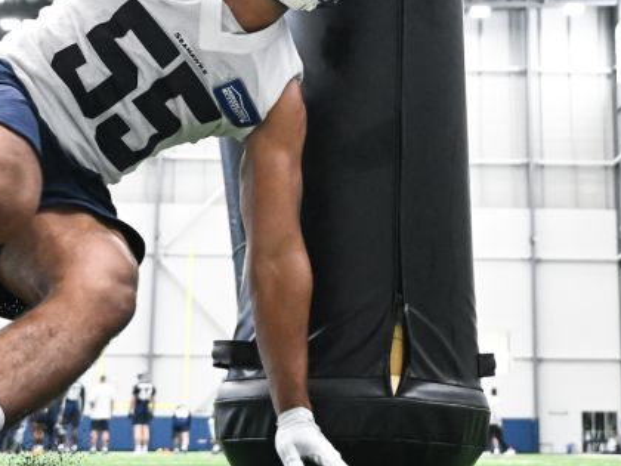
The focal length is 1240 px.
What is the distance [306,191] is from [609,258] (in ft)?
102

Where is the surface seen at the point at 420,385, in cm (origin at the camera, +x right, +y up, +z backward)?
(28, -38, -319)

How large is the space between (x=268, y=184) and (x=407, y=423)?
2.29 feet

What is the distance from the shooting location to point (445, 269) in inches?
132

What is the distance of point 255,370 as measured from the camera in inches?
130

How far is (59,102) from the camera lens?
2795 millimetres

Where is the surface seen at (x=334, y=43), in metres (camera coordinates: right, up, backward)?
(0.07, 0.51, -3.31)

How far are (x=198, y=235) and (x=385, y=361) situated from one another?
29.7m

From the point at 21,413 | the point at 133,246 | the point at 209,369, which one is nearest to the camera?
the point at 21,413

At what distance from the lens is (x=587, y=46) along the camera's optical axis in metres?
34.4

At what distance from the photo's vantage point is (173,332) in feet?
105

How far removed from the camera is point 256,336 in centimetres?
314

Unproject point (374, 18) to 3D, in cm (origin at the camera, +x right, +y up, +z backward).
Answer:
(17, 58, -332)

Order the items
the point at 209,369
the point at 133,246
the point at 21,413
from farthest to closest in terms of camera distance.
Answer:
the point at 209,369, the point at 133,246, the point at 21,413

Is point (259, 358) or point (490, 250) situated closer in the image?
point (259, 358)

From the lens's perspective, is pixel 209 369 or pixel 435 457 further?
pixel 209 369

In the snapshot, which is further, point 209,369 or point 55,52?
point 209,369

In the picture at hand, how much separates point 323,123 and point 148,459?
1321cm

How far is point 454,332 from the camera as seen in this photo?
3.32 meters

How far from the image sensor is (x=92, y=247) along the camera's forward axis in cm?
269

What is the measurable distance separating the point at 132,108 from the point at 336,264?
2.29 feet

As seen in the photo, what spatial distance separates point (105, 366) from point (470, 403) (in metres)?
30.1

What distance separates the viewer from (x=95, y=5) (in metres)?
2.81
